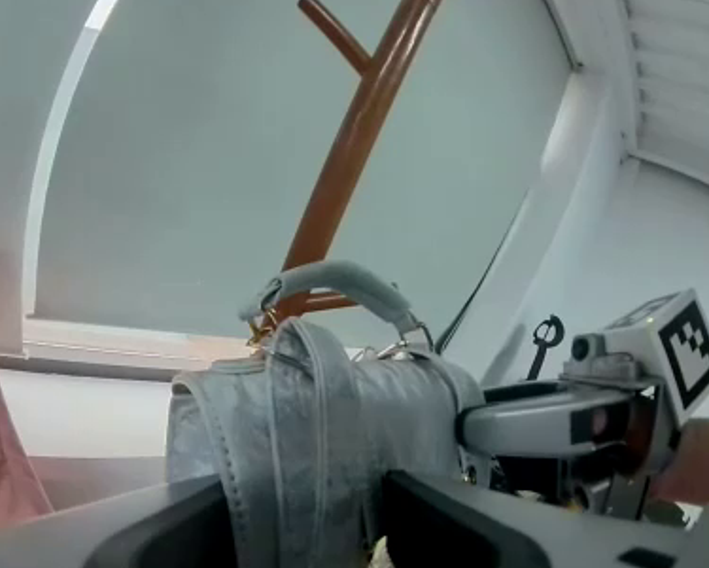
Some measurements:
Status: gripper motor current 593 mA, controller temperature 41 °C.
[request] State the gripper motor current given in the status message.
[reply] The gripper motor current is 593 mA.
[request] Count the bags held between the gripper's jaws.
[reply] There is one bag between the jaws.
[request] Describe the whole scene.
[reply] A grey bag with a top handle sits between two dark-tipped gripper jaws, in front of a brown pole with a branching peg. Behind it are large pale grey panels and white walls, and on the right is another device carrying a block with a black-and-white square marker.
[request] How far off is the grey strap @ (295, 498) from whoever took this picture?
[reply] 6.3 cm
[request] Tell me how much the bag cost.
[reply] I can't tell its price from a photo.
